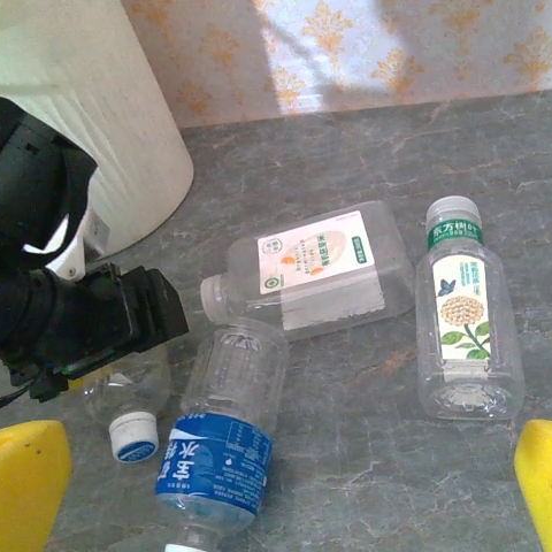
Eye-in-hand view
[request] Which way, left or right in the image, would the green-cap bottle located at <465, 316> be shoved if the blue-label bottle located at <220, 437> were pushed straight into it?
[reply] right
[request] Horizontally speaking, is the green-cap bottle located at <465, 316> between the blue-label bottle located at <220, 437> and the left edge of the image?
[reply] no
